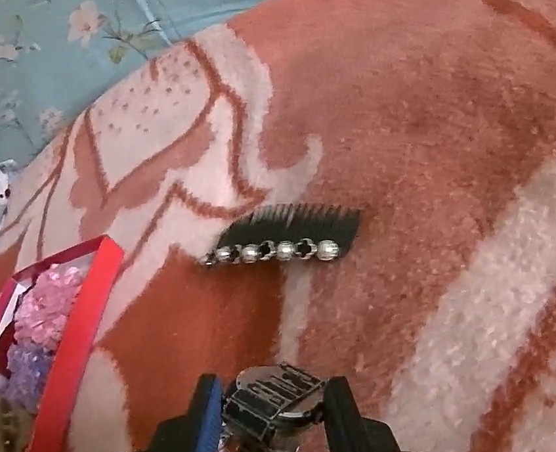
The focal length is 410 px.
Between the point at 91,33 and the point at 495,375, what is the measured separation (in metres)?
0.58

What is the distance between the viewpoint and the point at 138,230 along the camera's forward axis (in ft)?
1.23

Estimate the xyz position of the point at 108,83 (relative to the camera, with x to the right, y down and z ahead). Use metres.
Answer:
(-0.240, -0.212, 0.524)

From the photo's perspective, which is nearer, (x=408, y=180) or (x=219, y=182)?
(x=408, y=180)

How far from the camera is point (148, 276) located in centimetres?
32.6

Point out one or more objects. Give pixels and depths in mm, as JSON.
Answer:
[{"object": "watch", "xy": [274, 403], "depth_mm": 112}]

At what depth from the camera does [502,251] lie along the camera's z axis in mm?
169

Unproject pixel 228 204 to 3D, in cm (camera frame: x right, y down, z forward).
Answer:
(-4.2, -1.9, 34.5)

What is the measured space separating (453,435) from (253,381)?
0.08m

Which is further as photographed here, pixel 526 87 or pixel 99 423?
pixel 99 423

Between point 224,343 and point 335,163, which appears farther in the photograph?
point 335,163

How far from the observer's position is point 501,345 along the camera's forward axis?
0.465ft

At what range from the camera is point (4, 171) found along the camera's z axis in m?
0.63

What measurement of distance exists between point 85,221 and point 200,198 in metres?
0.18

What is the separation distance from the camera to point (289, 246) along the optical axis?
0.772 ft

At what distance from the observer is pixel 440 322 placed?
6.54 inches

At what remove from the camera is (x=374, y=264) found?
0.698ft

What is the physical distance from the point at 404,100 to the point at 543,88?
0.343 ft
